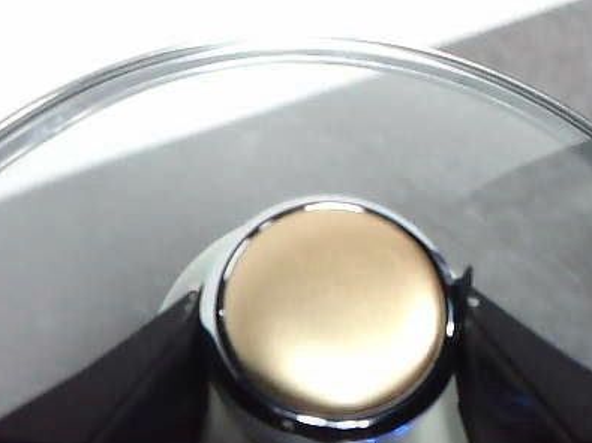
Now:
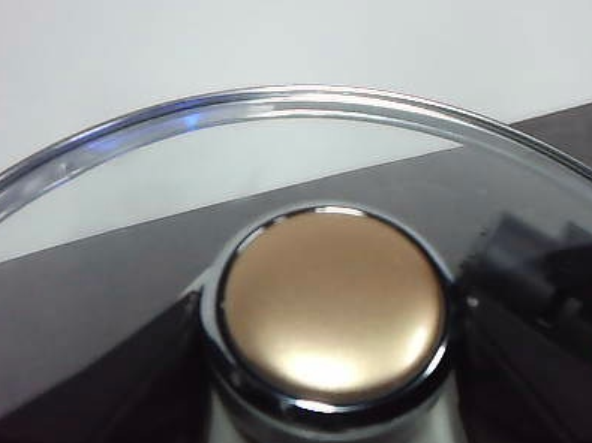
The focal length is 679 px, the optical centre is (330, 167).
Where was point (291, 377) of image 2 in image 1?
moved
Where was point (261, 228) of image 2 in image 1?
moved
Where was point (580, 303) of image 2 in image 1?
moved
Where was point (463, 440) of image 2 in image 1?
on the gripper
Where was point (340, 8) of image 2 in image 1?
out of view
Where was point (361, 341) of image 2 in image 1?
moved
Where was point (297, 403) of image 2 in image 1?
moved
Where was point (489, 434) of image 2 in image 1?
on the gripper
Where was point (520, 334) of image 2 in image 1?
on the gripper
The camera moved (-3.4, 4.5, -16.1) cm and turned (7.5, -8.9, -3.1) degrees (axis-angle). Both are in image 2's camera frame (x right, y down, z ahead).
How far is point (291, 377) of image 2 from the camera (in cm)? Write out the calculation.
In image 1: it moved, so can't triangulate
Depth by eye ≈ 9.6 cm
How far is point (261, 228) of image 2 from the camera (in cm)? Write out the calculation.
In image 1: it moved, so can't triangulate
Depth by eye ≈ 11.5 cm
